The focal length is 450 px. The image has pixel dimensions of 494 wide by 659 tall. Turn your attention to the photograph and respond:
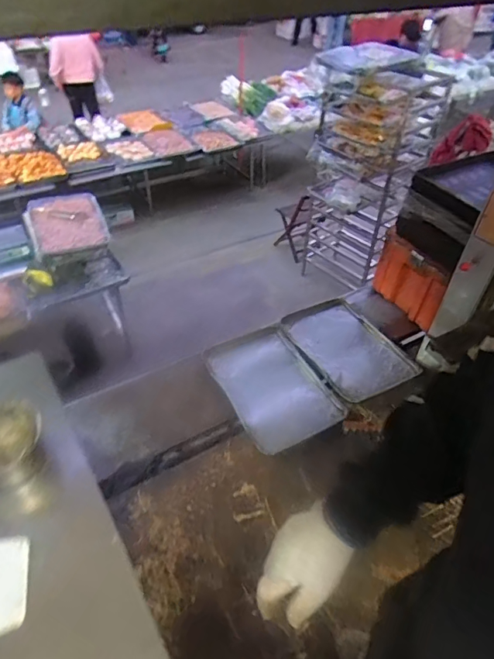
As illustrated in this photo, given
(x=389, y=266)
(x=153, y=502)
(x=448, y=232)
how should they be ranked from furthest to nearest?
(x=389, y=266), (x=448, y=232), (x=153, y=502)

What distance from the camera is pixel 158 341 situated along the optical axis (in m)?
2.768

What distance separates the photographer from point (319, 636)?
1.217 m

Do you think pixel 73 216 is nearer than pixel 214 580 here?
No

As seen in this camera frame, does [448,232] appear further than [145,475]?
Yes

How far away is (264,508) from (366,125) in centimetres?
204.1

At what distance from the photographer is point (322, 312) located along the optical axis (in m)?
2.086

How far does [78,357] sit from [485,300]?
214.6 cm

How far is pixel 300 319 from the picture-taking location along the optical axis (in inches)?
79.90

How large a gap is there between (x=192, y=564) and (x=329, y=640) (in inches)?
16.56

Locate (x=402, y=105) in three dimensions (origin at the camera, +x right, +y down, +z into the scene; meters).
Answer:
(0.832, -1.197, 2.425)

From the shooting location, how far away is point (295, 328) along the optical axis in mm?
1994

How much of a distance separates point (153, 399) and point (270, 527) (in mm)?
691

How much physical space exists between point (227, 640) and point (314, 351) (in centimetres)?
108.3

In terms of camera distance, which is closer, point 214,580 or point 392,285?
point 214,580

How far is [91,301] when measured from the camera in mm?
2689

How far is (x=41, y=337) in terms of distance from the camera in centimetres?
264.6

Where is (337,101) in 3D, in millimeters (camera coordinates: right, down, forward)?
(503, -1262, 2504)

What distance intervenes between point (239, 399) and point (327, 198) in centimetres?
157.5

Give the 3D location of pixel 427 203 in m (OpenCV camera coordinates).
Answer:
(0.721, -0.502, 1.806)

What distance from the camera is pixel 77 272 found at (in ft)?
7.780

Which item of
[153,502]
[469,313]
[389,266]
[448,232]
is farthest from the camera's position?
[389,266]

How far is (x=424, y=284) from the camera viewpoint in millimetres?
2014
